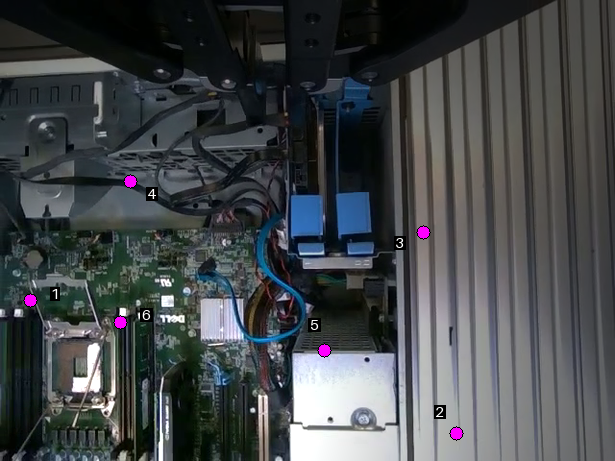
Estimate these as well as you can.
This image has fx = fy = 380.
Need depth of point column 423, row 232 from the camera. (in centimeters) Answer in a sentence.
Point column 423, row 232 sits 38.8 centimeters from the camera.
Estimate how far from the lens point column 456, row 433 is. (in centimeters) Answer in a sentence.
The distance from the camera to point column 456, row 433 is 37.8 centimeters.
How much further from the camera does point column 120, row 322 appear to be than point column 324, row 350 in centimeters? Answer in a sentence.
The range offset of point column 120, row 322 beyond point column 324, row 350 is 14.8 centimeters.
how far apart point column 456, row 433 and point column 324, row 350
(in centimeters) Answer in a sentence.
The actual distance between point column 456, row 433 and point column 324, row 350 is close to 24.0 centimeters.
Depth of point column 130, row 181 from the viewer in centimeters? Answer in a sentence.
In this image, the depth of point column 130, row 181 is roughly 38.5 centimeters.
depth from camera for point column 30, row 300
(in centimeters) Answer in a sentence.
Point column 30, row 300 has a depth from the camera of 40.7 centimeters.
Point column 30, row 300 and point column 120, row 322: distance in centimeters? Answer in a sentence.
The vector from point column 30, row 300 to point column 120, row 322 has a length of 11.4 centimeters.
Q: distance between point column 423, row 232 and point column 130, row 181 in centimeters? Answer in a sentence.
The distance of point column 423, row 232 from point column 130, row 181 is about 30.3 centimeters.
